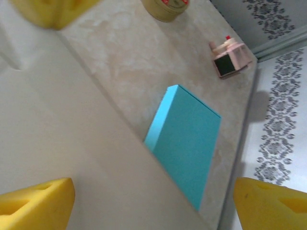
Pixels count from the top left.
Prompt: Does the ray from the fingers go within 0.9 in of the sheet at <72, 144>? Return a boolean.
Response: false

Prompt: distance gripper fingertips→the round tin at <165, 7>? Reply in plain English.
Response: approx 14.1 in

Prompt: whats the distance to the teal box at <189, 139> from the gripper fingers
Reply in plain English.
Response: Approximately 10.1 in.

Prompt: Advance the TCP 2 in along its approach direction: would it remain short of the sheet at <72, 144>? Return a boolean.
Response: false

